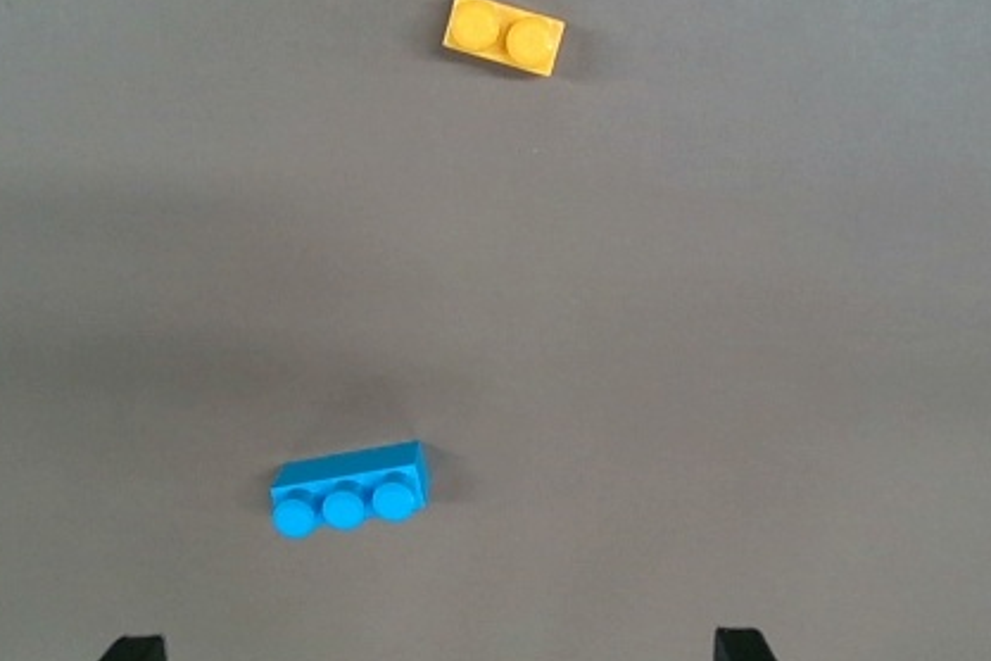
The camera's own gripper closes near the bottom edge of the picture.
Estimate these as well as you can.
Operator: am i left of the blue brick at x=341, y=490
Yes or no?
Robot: No
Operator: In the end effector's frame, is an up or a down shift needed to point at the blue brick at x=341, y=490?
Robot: Down
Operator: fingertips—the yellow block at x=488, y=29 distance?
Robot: 0.400 m
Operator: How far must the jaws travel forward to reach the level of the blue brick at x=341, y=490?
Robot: 0.416 m
